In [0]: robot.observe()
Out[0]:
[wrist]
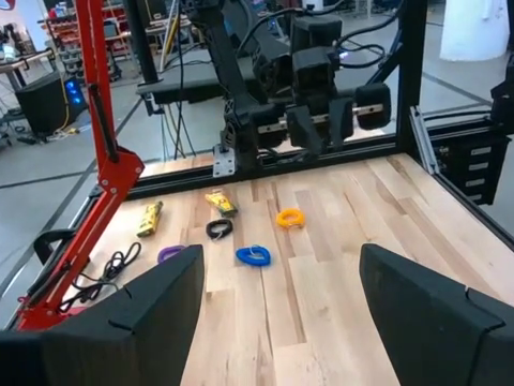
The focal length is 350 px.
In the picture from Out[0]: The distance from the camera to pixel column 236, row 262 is fifty-six centimetres.
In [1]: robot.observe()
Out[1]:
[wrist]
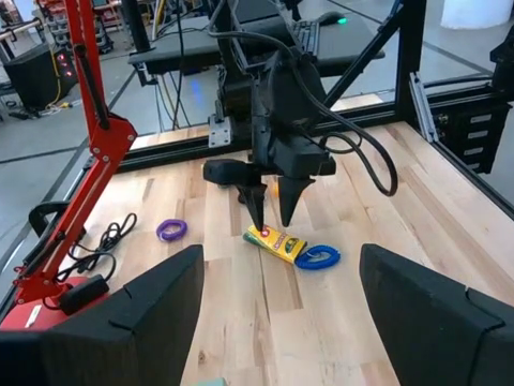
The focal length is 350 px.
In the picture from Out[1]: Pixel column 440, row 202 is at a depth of fifty-four centimetres.
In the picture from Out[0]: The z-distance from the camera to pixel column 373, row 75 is seventy-one centimetres.
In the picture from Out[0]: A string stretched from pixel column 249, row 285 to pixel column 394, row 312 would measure forty-four centimetres.
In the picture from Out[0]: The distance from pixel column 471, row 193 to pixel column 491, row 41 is four hundred centimetres.
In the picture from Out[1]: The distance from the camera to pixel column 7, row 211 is two hundred fifty-four centimetres.
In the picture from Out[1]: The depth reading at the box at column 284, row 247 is forty-nine centimetres.
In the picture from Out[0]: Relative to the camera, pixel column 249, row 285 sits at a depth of fifty-one centimetres.
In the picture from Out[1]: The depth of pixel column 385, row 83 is two hundred sixty-four centimetres.
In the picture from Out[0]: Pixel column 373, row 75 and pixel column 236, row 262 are forty-six centimetres apart.
